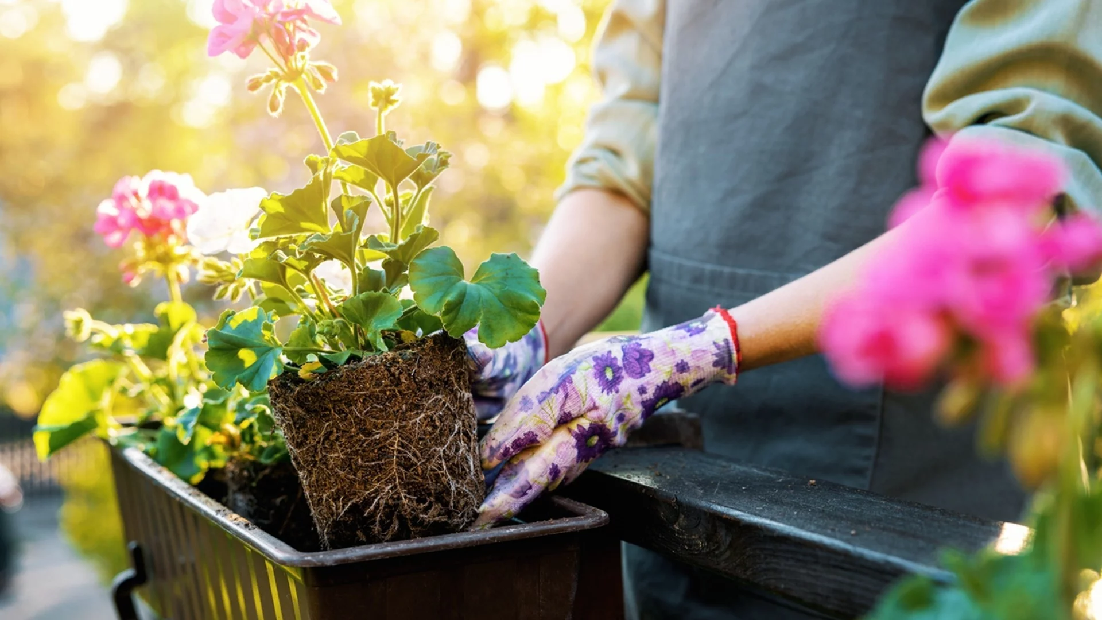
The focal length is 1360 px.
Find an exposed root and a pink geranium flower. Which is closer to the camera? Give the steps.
Exposed root: at (385, 444), depth ≈ 77.8 cm
Pink geranium flower: at (961, 268), depth ≈ 45.5 cm
Depths: 45.5 < 77.8
Closer: pink geranium flower
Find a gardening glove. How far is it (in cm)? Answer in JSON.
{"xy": [598, 405], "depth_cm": 84.5}
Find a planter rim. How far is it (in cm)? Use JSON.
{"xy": [355, 554], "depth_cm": 68.9}
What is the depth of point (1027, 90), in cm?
89.9
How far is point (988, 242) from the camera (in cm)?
45.2
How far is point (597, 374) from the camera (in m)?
0.85
